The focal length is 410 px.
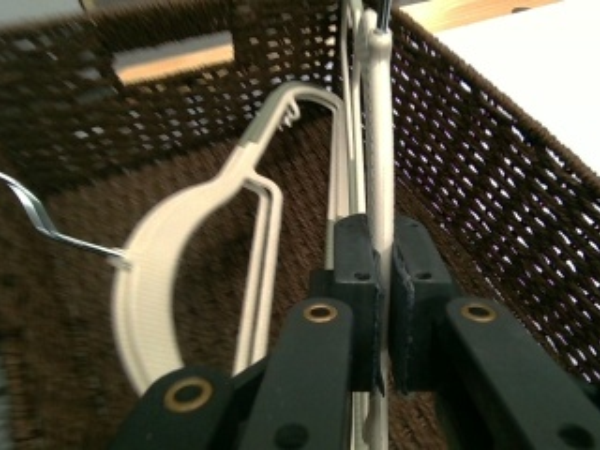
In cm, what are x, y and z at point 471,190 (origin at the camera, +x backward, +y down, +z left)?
(-25.7, -2.3, -11.2)

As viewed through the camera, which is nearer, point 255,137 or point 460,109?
point 460,109

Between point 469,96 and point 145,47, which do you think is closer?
point 469,96

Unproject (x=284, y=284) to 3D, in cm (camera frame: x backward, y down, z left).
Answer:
(-27.3, 3.9, 1.0)

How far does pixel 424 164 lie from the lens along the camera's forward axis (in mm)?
293

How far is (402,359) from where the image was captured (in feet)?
0.269

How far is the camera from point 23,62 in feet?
0.792

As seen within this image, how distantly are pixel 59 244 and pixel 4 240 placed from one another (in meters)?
0.071

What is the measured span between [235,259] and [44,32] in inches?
6.64

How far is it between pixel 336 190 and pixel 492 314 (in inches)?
9.66

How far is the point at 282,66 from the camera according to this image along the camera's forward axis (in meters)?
0.324

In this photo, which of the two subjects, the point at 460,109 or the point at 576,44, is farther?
the point at 576,44

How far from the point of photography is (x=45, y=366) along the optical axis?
7.98 inches

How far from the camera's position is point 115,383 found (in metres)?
0.238

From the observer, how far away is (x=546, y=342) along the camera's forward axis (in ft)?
0.802

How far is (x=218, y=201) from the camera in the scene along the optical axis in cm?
22.9

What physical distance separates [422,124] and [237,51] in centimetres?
14.3
